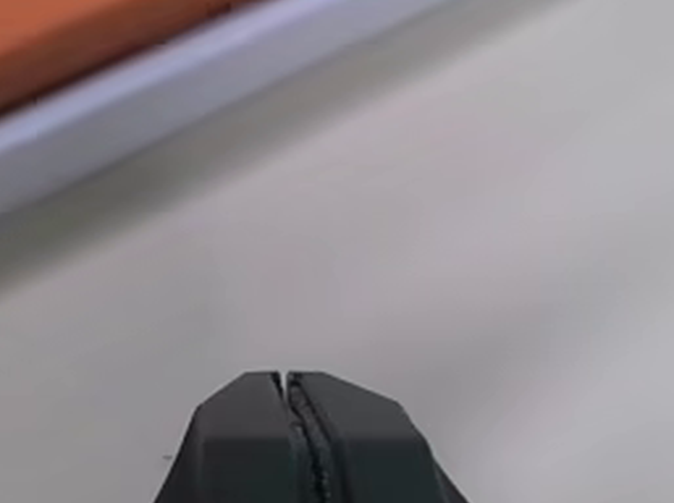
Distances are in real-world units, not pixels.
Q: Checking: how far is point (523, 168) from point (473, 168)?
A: 0.8 cm
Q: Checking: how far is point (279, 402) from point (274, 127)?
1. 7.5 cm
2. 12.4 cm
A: 1
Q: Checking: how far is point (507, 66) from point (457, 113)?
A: 1.3 cm
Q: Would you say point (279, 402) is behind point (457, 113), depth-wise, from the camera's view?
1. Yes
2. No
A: 2
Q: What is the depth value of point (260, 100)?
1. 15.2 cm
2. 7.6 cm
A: 1
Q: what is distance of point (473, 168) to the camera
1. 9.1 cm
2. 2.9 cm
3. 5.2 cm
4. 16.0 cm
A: 4
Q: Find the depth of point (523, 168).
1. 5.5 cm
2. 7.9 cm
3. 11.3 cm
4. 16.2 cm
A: 4
